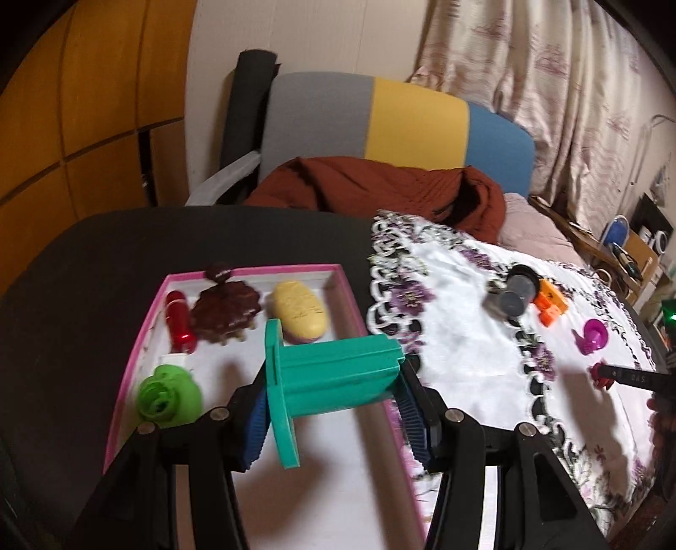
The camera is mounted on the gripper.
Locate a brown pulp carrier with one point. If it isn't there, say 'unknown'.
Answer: unknown
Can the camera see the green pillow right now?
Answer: no
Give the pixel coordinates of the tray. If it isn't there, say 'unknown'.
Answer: <140, 339>
